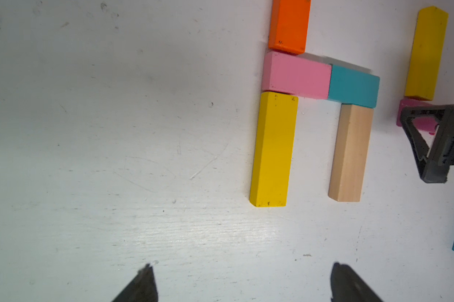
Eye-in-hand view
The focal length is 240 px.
What's the minimum gripper opening that fits around the yellow leg at column 272, row 149 in m? Round it. Answer in JSON. -> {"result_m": 0.03}
Give the true size of the yellow leg at column 272, row 149 along its longest axis. In m, please. Round it. Answer in JSON. -> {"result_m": 0.09}
At what distance from the camera does the yellow leg at column 272, row 149 appear in m? Round it. Answer in JSON. -> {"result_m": 0.20}
